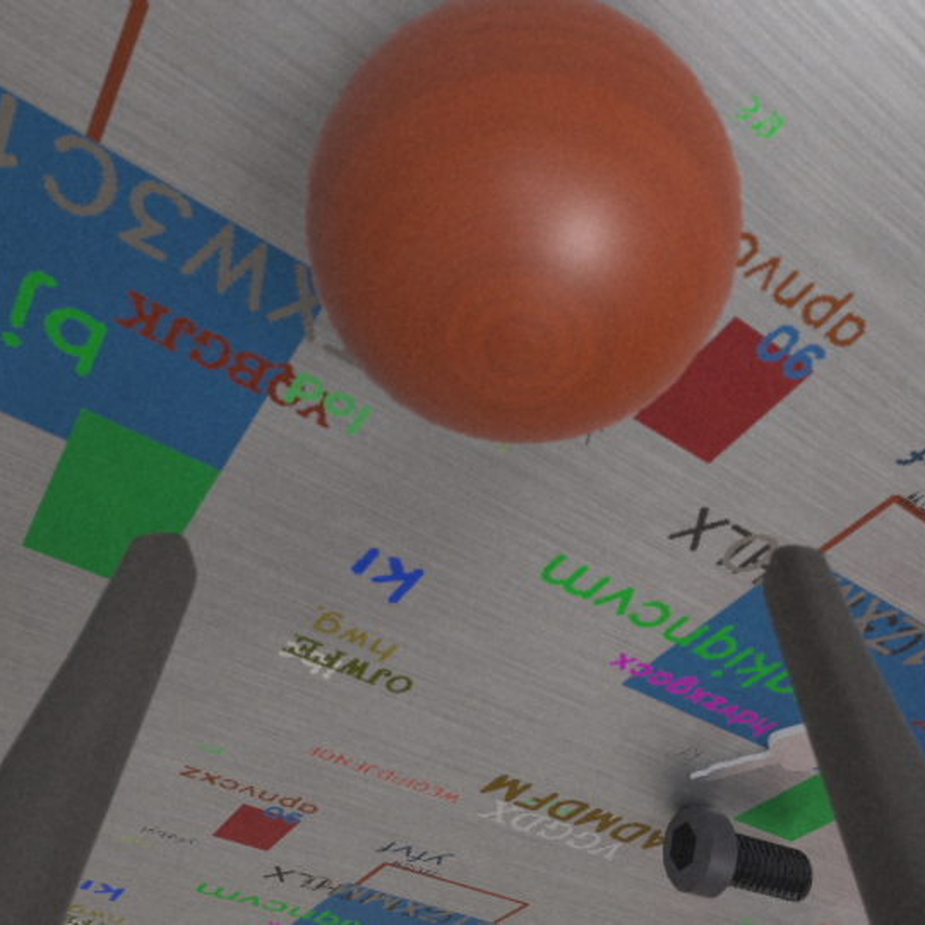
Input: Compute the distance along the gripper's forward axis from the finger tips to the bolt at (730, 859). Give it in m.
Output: Roughly 0.055 metres
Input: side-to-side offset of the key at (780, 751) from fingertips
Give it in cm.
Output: Right 9.6 centimetres
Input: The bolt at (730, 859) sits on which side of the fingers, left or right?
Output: Right
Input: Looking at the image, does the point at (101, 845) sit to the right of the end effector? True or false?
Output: False
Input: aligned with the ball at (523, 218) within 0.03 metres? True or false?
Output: False
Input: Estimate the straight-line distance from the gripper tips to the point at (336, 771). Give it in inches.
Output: Roughly 8.9 inches
